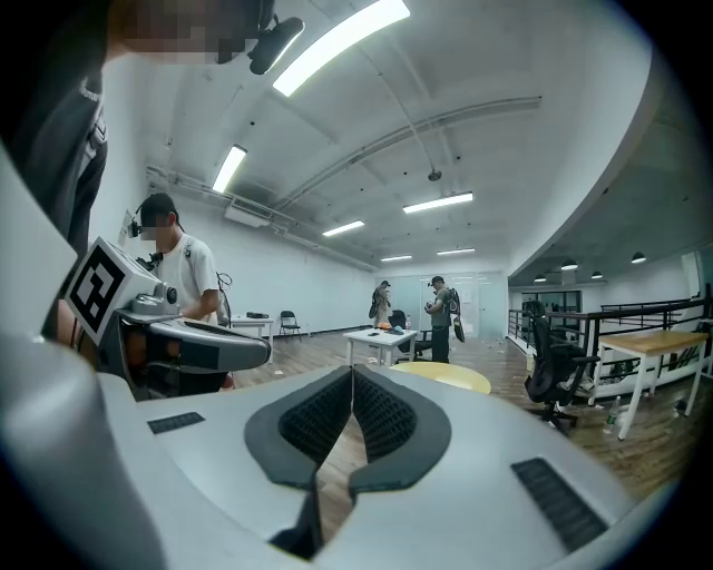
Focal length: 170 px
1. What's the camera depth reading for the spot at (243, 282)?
Roughly 12.3 feet.
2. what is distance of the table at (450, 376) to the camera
Roughly 2.8 feet.
